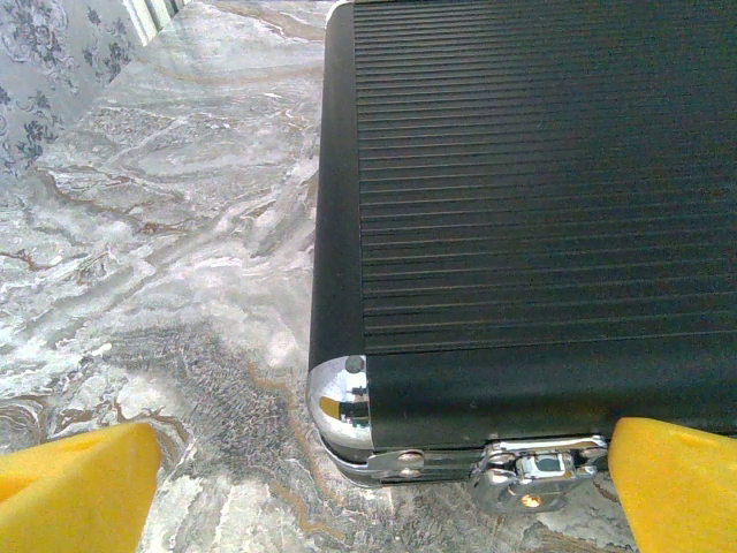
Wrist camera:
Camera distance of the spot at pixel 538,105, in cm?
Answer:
15.0 centimeters.
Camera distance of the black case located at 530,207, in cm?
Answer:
12.2 centimeters.
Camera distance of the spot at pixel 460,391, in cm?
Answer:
9.4 centimeters.
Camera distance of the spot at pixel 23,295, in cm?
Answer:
20.0 centimeters.
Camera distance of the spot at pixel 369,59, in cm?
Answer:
17.5 centimeters.
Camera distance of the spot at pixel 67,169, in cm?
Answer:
25.5 centimeters.
